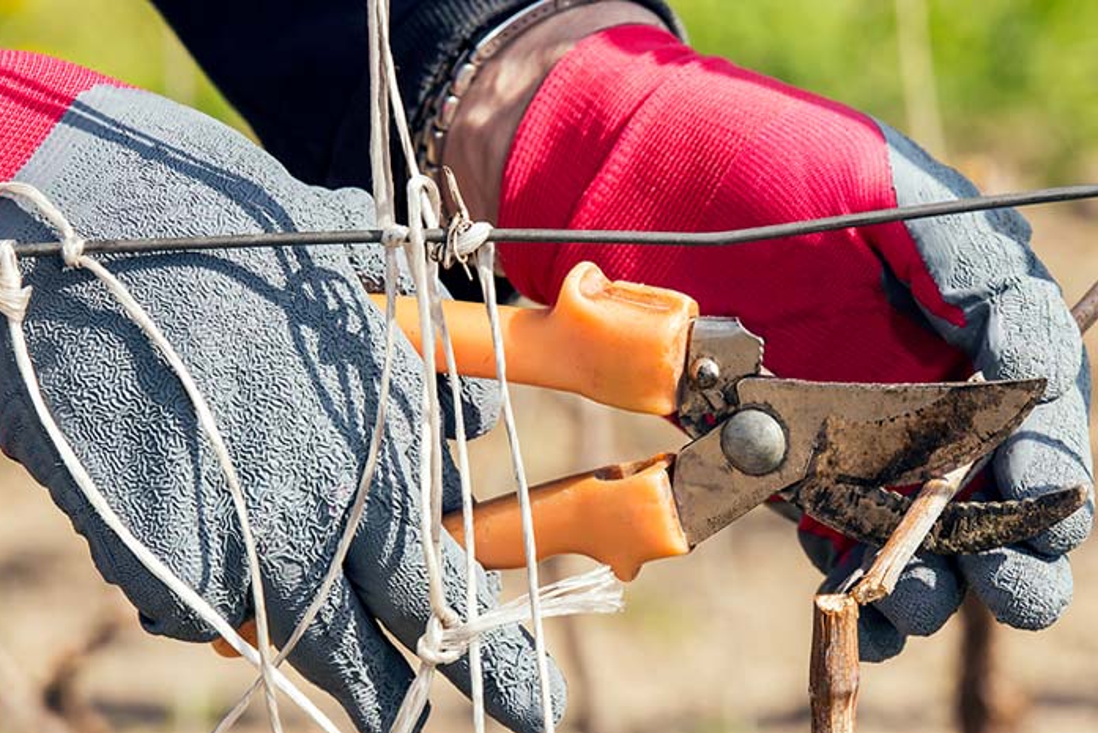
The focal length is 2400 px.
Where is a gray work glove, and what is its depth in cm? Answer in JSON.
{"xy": [1031, 456], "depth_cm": 53.8}
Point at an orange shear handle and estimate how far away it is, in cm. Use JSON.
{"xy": [578, 341], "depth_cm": 51.7}
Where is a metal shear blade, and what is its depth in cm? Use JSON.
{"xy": [853, 453], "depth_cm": 52.1}
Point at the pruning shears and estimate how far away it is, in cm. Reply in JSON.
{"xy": [725, 434], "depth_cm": 51.9}
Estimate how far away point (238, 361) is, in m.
0.51
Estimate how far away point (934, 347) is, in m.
0.57
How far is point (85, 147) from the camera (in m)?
0.53
